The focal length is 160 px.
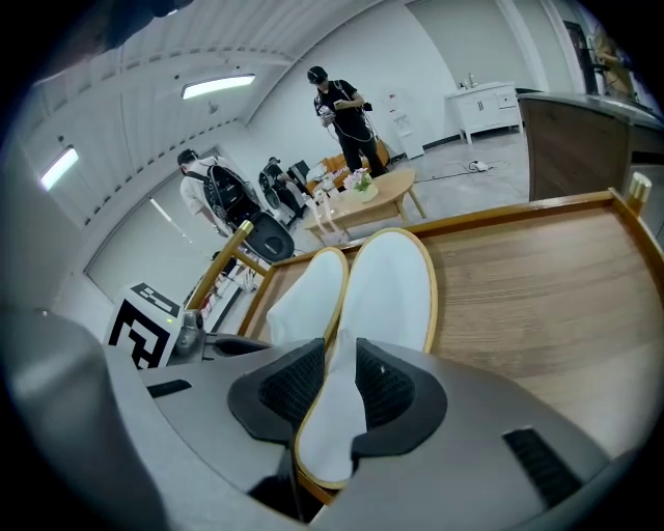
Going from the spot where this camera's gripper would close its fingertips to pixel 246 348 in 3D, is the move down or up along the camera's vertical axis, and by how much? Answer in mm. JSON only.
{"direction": "down", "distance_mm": 56}

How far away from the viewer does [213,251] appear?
251.3 centimetres

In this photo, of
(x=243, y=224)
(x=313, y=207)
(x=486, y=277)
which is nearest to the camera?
(x=486, y=277)

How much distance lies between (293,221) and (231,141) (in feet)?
7.613

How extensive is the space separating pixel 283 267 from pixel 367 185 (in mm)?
720

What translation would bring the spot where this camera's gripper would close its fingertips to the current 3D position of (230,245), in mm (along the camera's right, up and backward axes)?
(-249, 100, -219)

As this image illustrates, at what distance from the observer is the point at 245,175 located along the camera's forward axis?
2.794 metres

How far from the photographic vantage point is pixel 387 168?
2.458 meters

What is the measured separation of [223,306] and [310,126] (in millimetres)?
3818

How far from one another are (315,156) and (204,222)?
2.643m

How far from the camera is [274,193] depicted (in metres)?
2.790

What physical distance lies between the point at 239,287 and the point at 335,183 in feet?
8.817

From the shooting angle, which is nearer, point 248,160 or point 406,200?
point 406,200

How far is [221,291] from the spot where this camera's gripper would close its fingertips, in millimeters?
3153

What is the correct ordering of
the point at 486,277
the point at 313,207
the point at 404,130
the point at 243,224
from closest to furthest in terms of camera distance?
the point at 486,277 < the point at 243,224 < the point at 313,207 < the point at 404,130

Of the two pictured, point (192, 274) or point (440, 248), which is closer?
point (440, 248)

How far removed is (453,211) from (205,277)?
1463 mm

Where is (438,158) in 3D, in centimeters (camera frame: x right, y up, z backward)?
(138.7, 150.5, -174.3)

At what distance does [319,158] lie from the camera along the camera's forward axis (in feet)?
9.966

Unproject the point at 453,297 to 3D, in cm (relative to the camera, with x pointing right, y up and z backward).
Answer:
(10.5, -3.0, -12.5)

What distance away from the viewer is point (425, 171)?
1677mm

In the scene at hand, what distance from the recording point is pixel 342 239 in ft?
5.552

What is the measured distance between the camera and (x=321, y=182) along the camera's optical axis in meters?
3.092

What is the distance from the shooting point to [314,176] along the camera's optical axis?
3.099 meters

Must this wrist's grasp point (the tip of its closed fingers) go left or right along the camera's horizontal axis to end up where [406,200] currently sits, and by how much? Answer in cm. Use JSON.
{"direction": "right", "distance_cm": 69.4}

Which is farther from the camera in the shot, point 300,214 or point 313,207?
point 300,214

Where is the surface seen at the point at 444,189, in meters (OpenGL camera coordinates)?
(1.002, 0.725, -1.254)
